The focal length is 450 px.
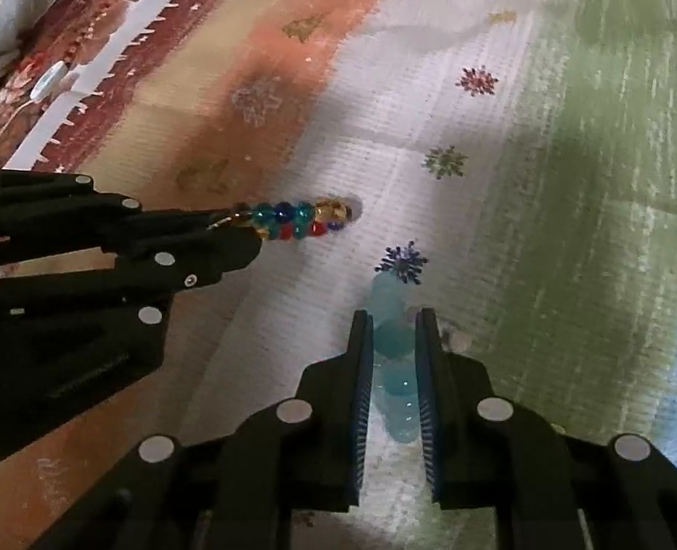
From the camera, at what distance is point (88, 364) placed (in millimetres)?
97

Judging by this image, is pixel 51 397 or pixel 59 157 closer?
pixel 51 397

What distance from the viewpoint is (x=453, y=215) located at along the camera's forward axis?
204mm

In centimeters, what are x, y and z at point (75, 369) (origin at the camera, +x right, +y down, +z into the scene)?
(-6.5, 2.5, 9.4)

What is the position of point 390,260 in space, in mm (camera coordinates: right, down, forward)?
(24, -7, 206)

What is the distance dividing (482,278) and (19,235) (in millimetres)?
190

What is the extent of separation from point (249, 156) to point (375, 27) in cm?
12.3

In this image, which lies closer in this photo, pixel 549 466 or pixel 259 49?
pixel 549 466

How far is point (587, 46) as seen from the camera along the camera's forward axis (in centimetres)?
21.4

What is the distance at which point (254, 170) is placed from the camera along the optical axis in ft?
0.821

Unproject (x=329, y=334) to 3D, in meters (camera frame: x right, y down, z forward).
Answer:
(-0.004, 0.027, 0.202)

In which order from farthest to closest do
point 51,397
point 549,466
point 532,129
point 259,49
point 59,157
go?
point 59,157, point 259,49, point 532,129, point 51,397, point 549,466

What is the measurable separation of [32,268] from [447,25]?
33.2cm

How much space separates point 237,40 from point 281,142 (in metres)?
0.129

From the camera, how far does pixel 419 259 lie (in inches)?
7.94

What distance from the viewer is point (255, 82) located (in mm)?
280

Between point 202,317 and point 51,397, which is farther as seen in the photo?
point 202,317

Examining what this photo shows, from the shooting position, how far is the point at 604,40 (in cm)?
21.1

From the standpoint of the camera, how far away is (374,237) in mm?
213

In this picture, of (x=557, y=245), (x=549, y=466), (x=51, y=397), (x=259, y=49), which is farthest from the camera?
(x=259, y=49)

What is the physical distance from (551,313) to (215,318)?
0.159m

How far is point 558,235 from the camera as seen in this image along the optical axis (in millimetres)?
184

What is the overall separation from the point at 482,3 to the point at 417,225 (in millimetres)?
175
